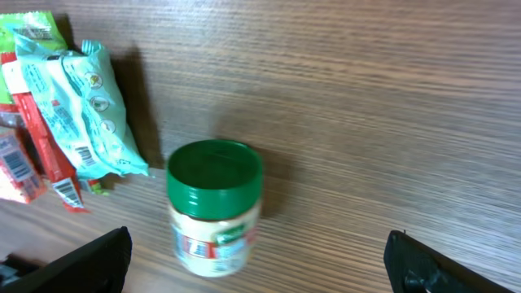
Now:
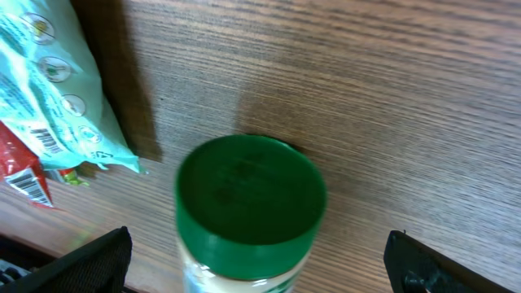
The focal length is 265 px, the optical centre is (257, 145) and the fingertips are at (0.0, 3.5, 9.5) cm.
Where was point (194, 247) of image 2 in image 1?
[177, 200]
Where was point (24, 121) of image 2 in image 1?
[72, 141]
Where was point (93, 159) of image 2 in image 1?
[116, 166]
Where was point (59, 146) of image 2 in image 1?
[93, 158]
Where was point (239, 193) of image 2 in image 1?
[206, 170]
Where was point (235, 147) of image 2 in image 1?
[210, 145]
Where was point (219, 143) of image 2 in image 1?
[199, 143]
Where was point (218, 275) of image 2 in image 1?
[193, 218]
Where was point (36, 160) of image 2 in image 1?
[74, 172]
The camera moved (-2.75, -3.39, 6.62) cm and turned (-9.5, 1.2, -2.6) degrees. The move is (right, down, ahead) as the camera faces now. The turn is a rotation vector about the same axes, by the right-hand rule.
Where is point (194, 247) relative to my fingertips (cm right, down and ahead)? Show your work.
In image 1: (177, 200)
Lens distortion: small
With the camera's turn undone = (177, 200) rotated by (9.5, -1.2, 2.6) degrees = (171, 152)
Shift in y = 152 − 247 = -95 px
Pixels from centre = 152 − 145 = 7 px
Depth = (focal length × move down − pixels from centre × move ahead) ÷ shift = (265 × (-3.39) − 7 × 6.62) ÷ (-95) = (-898.35 − 46.34) ÷ (-95) = -944.69 ÷ (-95) = 9.9 cm
Right of the camera = (x − centre x) × depth ÷ focal length = (194 − 257) × 9.9 ÷ 265 = -2.4 cm
Down from the camera = (y − centre y) × depth ÷ focal length = (247 − 145) × 9.9 ÷ 265 = 3.8 cm
From the fingertips = (right, down, depth) − fingertips = (-2.4, 3.8, 9.9) − (0.0, 3.5, 9.5) = (-2.4, 0.3, 0.4) cm
Between the fingers? maybe
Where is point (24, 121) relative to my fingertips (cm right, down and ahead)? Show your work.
In image 1: (72, 141)
Lens distortion: small
With the camera's turn undone = (72, 141) rotated by (9.5, -1.2, 2.6) degrees = (61, 87)
Shift in x = 61 − 24 = 37 px
Pixels from centre = 61 − 257 = -196 px
Depth = (focal length × move right − pixels from centre × move ahead) ÷ shift = (265 × (-2.75) − (-196) × 6.62) ÷ 37 = (-728.75 − (-1297.52)) ÷ 37 = 568.77 ÷ 37 = 15.4 cm
Right of the camera ≈ -13.7 cm
Down from the camera ≈ -1.4 cm
From the fingertips = (right, down, depth) − fingertips = (-13.7, -1.4, 15.4) − (0.0, 3.5, 9.5) = (-13.7, -4.9, 5.9) cm
Between the fingers? no
